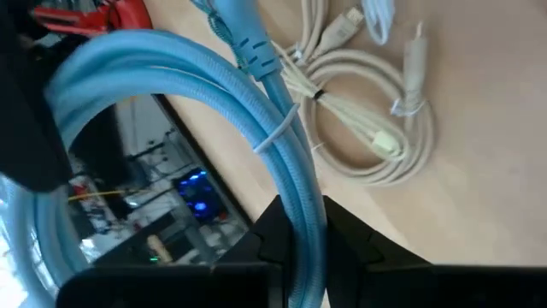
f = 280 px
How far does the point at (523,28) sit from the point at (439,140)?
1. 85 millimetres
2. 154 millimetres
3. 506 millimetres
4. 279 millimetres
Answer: 1. 85 millimetres
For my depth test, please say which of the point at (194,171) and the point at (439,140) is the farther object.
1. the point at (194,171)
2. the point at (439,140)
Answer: 1. the point at (194,171)
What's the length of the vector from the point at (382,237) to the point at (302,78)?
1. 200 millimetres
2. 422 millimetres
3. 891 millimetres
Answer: 1. 200 millimetres
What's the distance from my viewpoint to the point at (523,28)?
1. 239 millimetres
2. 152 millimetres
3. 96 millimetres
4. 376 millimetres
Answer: 2. 152 millimetres
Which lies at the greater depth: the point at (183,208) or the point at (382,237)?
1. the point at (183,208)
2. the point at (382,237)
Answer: 1. the point at (183,208)
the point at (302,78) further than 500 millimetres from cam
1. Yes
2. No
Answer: 2. No
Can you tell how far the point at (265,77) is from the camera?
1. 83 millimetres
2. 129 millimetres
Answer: 1. 83 millimetres
